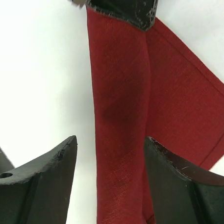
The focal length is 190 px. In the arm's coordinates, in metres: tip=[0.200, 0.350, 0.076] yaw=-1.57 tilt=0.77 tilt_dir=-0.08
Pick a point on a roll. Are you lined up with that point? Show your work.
Roll: at (121, 8)
Where the gripper would land if it went straight down: (108, 131)
Gap right in the picture ≈ 0.011 m
Gap up in the picture ≈ 0.103 m
Picture right, in the arm's axes = (cos(yaw), sin(yaw)) = (cos(-1.57), sin(-1.57)) = (0.001, -1.000)
Picture up, in the arm's axes = (-sin(yaw), cos(yaw)) = (1.000, 0.001)
Move = gap right × picture right + gap up × picture up = 0.011 × (0.001, -1.000) + 0.103 × (1.000, 0.001) = (0.103, -0.011) m
New position = tip + move = (0.200, 0.350) + (0.103, -0.011) = (0.303, 0.339) m
Length of the move = √(0.103² + (-0.011)²) = 0.104 m
Lined up (within 0.02 m)? 0.104 ≥ 0.02, so no
